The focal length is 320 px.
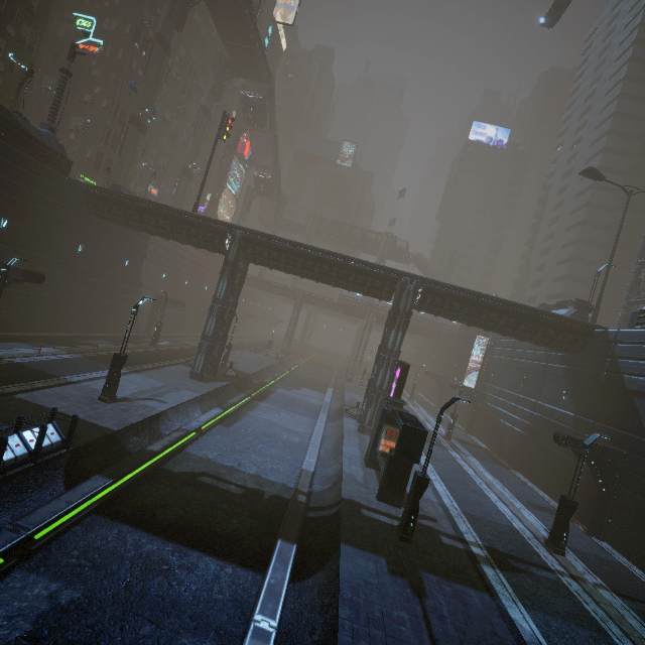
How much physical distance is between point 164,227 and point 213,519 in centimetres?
2163

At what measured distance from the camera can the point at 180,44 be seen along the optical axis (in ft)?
151

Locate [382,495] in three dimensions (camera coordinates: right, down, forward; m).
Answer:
(2.68, 7.72, 14.40)

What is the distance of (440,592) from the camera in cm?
989

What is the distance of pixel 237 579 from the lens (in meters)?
9.49

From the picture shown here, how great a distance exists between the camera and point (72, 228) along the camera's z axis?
25203mm

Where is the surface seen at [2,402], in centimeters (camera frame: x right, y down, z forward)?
(-1320, 331, 1330)

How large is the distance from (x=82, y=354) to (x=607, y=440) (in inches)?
1355

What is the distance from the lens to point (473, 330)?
44.8m

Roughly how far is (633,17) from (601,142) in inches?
894

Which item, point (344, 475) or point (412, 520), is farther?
point (344, 475)

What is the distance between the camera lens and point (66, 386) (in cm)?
1672

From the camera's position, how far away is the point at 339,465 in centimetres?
1777

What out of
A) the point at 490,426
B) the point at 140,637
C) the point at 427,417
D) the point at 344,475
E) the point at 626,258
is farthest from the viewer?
the point at 626,258

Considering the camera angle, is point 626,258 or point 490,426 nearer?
point 490,426

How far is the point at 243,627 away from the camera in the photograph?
816 centimetres

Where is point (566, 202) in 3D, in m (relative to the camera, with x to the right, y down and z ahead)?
(43.03, -21.20, 56.78)

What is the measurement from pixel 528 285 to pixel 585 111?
111 feet

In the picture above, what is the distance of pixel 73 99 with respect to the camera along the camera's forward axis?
36.5 m

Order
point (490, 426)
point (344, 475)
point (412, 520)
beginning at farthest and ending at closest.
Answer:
point (490, 426) → point (344, 475) → point (412, 520)

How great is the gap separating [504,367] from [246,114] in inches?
2010

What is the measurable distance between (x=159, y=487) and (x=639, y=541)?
22.5 meters

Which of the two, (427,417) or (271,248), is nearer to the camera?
(271,248)
